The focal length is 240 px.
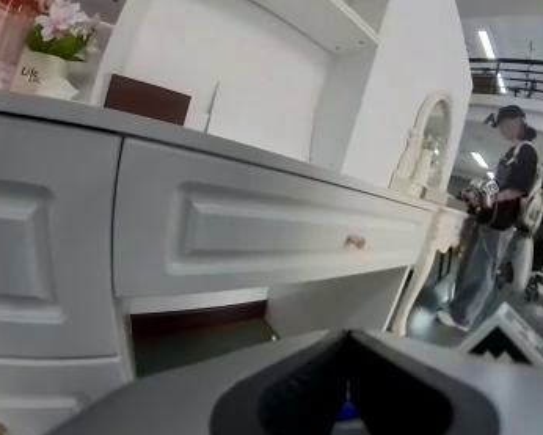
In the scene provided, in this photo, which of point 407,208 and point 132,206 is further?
point 407,208

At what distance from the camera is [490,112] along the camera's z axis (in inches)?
101.67

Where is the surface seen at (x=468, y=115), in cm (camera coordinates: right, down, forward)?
(330.4, -184.1, 292.6)

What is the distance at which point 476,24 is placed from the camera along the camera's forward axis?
113.23 inches

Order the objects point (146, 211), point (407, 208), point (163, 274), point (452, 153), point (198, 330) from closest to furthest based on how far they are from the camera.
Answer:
point (146, 211), point (163, 274), point (407, 208), point (198, 330), point (452, 153)

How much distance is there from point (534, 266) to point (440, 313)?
242.8 cm

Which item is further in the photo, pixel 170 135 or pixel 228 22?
pixel 228 22

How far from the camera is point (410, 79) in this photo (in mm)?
1082

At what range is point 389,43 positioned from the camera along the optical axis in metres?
0.679

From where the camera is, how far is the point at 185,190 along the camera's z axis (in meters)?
0.216

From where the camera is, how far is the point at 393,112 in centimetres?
110.6

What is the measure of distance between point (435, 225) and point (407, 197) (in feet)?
2.473

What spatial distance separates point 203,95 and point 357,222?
2.096 ft

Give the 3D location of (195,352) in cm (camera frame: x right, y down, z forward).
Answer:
(-30.1, 49.2, 82.7)

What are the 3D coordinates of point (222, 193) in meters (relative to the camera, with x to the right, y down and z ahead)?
(-0.048, -0.023, 0.233)

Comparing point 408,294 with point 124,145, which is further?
point 408,294

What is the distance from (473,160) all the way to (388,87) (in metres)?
4.745

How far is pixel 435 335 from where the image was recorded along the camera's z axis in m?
1.058

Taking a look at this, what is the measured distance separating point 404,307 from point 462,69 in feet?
6.659

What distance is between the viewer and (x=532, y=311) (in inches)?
53.81

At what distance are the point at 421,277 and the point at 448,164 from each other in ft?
4.092

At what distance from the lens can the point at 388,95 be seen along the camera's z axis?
1042 mm

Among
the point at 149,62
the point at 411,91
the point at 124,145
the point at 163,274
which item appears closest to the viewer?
the point at 124,145
